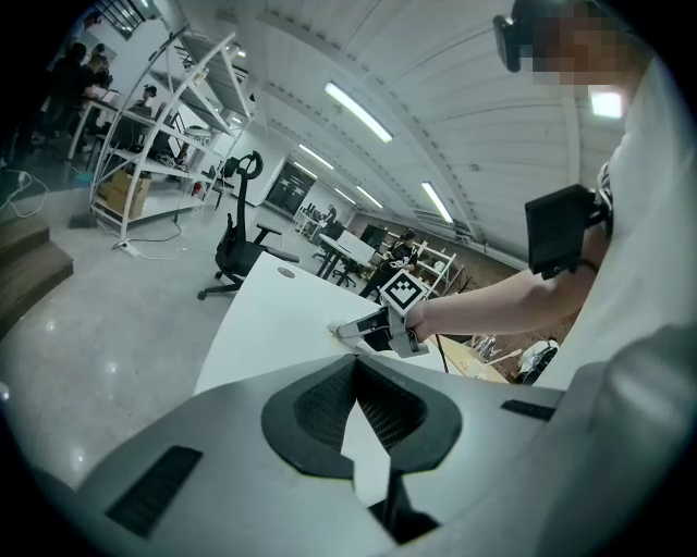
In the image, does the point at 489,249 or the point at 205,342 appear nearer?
the point at 205,342

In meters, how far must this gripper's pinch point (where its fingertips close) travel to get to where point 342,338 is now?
0.253

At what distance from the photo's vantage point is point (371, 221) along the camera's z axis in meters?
5.749

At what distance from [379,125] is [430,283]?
11.626 feet

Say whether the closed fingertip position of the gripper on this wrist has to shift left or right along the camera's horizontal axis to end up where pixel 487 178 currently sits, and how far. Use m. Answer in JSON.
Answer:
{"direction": "right", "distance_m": 2.035}

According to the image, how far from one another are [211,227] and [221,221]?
0.631 metres

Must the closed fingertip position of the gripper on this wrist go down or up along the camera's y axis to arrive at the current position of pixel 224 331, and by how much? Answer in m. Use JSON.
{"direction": "down", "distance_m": 0.024}

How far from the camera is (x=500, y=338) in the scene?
2509 millimetres

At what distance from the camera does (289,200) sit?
5403 mm

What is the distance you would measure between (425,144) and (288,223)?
4.925 meters

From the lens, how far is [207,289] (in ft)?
3.590

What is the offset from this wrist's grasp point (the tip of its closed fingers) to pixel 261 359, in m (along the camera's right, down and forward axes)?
(-0.130, 0.060, 0.082)

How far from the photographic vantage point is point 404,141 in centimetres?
233.5

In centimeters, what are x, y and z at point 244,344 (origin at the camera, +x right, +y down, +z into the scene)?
(-14.9, 9.5, 19.4)

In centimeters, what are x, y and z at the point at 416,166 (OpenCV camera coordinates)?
(128.6, -218.8, 284.1)

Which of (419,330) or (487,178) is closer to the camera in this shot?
(419,330)

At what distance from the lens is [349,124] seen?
8.652ft

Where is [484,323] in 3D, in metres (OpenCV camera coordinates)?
(0.215, 0.079, 0.222)

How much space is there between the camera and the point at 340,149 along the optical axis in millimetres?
3831

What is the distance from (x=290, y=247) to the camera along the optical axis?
3654 millimetres

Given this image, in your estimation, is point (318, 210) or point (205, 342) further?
point (318, 210)

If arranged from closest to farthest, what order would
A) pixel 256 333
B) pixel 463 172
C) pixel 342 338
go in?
pixel 256 333
pixel 342 338
pixel 463 172

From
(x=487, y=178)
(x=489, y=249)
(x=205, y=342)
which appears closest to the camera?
(x=205, y=342)

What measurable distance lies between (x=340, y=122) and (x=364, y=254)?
9.583ft

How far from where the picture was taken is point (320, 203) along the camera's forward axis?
5743 mm

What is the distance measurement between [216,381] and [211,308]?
139.0cm

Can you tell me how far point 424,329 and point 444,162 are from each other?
3.092m
